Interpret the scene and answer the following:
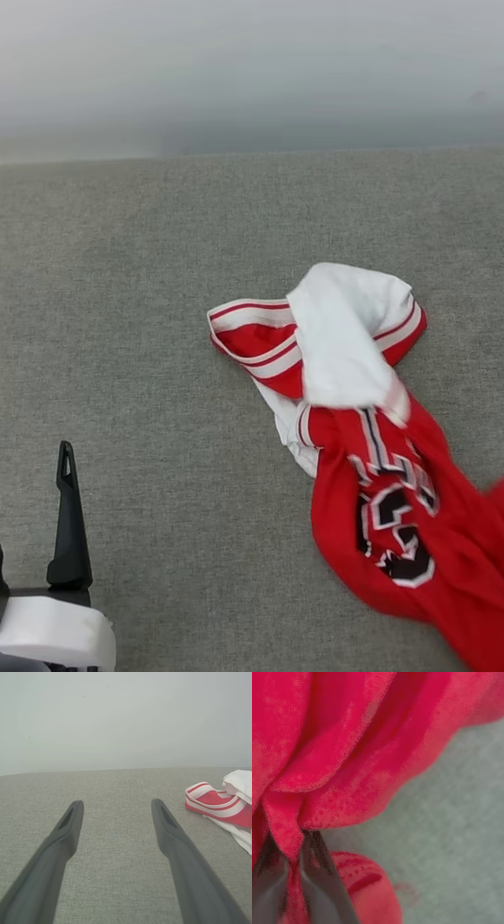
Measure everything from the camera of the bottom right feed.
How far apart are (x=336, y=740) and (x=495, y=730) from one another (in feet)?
0.204

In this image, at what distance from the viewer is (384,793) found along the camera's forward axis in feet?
0.360

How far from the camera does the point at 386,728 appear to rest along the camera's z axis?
0.105 meters

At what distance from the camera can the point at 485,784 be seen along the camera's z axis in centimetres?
12.5

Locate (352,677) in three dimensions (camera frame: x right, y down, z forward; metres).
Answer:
(-0.009, -0.040, 0.099)

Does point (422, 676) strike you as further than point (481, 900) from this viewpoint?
No

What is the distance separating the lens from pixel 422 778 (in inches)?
4.78

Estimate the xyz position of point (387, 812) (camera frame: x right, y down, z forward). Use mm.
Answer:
(3, 6, 121)

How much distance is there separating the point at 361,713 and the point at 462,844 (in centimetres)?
6.7

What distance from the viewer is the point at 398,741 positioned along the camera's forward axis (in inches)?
4.08

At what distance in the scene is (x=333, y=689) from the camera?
101 mm

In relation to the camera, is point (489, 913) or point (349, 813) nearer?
point (349, 813)

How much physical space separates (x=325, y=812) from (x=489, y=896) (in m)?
0.078

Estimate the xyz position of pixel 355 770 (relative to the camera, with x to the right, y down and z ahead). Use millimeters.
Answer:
(-8, -10, 103)

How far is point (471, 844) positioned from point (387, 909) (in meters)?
0.042

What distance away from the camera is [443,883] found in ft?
0.424

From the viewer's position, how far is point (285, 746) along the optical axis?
95 mm

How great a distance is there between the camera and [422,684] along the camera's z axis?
106 mm

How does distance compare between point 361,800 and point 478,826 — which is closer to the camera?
point 361,800
